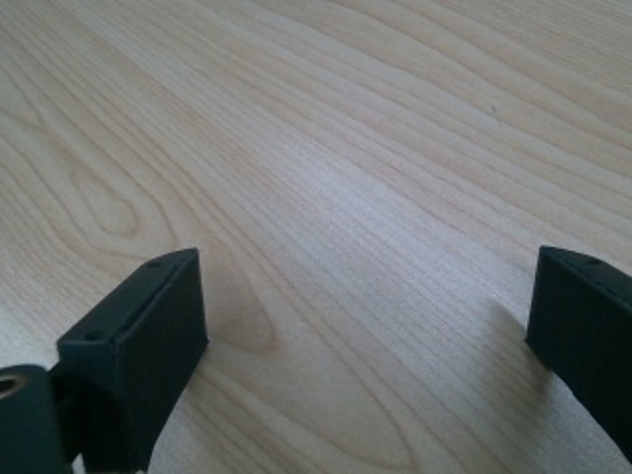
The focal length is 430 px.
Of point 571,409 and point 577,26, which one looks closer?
point 571,409

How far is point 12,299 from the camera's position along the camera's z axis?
0.357 ft

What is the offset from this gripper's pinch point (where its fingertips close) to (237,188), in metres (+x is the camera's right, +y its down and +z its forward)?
(-0.035, -0.020, 0.013)

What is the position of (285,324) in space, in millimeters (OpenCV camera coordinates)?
(-7, 21, 104)

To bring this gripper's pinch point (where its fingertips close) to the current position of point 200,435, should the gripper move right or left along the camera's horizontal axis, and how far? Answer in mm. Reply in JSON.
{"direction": "left", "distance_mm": 37}

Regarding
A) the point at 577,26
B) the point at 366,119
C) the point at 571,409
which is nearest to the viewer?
the point at 571,409

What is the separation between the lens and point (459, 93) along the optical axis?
0.143 metres

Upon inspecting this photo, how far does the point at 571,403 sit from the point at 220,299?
0.085 m

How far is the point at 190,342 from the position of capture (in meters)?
0.080

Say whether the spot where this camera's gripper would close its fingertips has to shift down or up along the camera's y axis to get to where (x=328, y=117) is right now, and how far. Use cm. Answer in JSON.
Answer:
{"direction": "up", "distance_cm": 4.5}

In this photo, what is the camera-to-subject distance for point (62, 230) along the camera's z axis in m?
0.119

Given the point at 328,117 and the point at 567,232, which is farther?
the point at 328,117

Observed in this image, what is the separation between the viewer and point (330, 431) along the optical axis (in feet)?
0.303

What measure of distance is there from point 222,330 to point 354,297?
3.3 cm

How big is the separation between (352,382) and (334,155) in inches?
2.62

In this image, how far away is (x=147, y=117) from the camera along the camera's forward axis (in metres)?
0.139

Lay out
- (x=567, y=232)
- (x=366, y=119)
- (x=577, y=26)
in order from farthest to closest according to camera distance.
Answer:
1. (x=577, y=26)
2. (x=366, y=119)
3. (x=567, y=232)

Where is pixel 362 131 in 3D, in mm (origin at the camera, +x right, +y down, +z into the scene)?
(15, -33, 135)

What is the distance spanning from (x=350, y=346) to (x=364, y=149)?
61 mm

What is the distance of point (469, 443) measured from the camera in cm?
9.0

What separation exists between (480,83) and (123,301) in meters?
0.132

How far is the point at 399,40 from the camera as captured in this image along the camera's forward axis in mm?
157

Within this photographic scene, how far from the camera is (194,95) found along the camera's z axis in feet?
0.472

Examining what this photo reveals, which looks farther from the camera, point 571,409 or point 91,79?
point 91,79

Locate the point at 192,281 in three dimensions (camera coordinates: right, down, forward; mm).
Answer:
(-23, 8, 81)

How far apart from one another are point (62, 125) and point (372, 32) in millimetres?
112

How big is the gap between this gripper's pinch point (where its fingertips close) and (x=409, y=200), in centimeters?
2.4
